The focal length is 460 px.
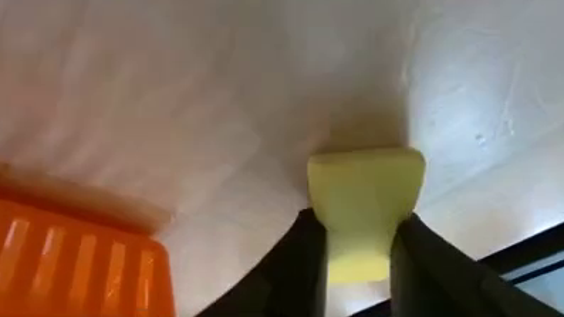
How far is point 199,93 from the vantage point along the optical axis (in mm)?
87

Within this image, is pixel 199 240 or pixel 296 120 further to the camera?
pixel 199 240

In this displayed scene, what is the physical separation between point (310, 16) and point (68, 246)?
0.076 meters

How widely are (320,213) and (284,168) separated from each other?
0.014m

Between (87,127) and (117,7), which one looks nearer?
(117,7)

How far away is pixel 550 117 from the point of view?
0.309 feet

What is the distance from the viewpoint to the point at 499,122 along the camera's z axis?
95mm

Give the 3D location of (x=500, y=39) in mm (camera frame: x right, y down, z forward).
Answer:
(38, -21, 77)

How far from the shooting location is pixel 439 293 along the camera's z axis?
0.067 metres

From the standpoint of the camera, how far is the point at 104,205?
0.119 m

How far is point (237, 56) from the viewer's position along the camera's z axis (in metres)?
0.080

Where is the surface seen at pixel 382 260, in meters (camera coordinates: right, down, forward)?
(0.024, 0.024, 0.109)

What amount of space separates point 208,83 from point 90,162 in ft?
0.123

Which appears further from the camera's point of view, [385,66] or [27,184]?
[27,184]

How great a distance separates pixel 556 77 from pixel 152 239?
109mm

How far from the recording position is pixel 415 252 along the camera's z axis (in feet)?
0.266

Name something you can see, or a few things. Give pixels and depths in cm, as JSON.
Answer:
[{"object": "counter", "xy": [137, 60], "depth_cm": 8.1}, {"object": "small yellow block", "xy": [364, 209], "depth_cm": 10.1}]

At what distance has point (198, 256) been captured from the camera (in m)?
0.144
